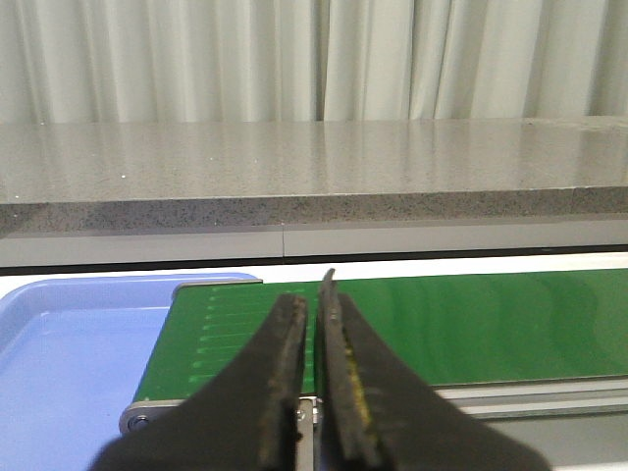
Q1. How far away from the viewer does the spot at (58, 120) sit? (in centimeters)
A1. 110.9

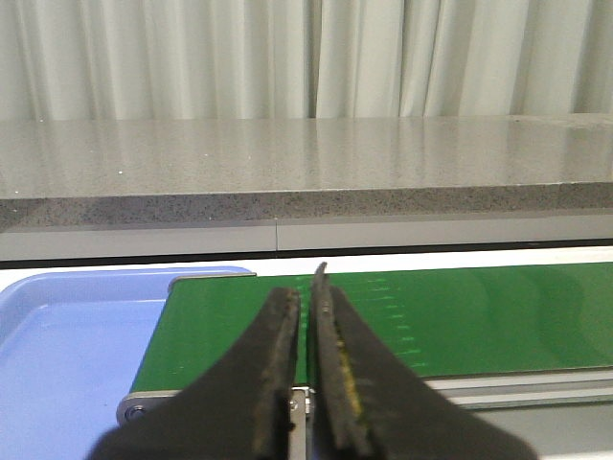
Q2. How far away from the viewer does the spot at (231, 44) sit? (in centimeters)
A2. 111.9

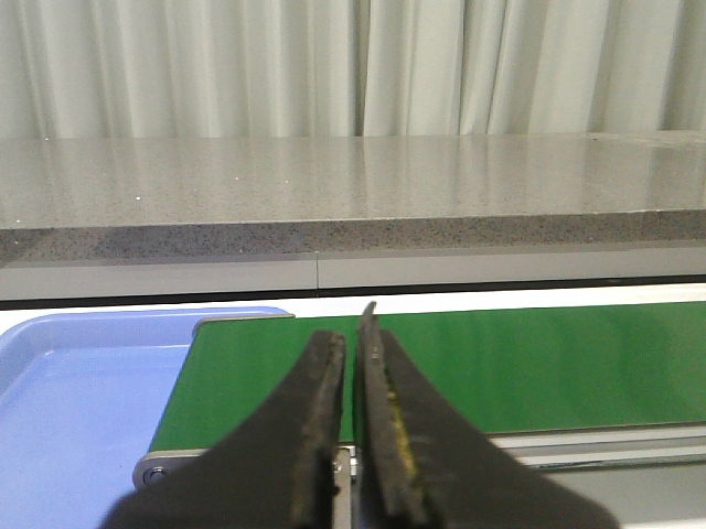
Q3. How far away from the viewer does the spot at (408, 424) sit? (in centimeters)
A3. 7.7

